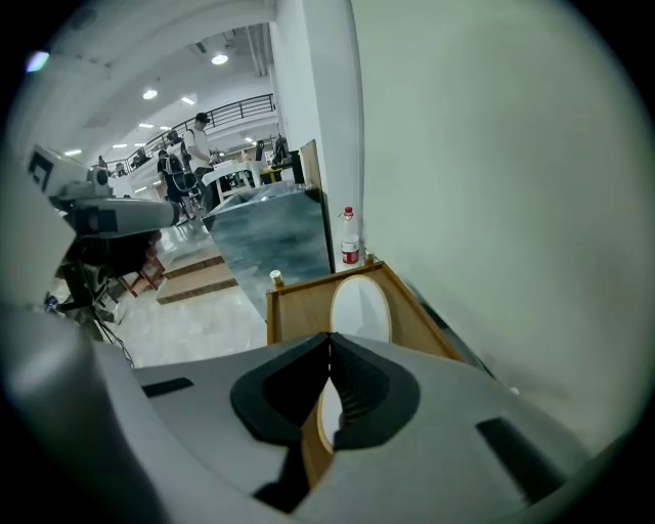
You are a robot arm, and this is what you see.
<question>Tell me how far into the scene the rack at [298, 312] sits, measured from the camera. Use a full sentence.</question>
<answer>The distance from the camera to the rack at [298, 312] is 30.5 cm.</answer>
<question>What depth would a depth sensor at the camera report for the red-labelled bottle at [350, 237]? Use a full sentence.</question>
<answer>Seen from the camera, the red-labelled bottle at [350, 237] lies at a depth of 70.9 cm.</answer>
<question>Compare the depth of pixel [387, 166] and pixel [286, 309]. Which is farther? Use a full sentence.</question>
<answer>Ranking pixel [387, 166] and pixel [286, 309] by depth, the farther comes out as pixel [387, 166].</answer>
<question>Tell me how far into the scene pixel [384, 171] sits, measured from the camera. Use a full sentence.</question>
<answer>From the viewpoint of this photo, pixel [384, 171] is 47.9 cm away.</answer>
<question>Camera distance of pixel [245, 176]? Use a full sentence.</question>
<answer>Relative to the camera, pixel [245, 176] sits at a depth of 174.4 cm.</answer>
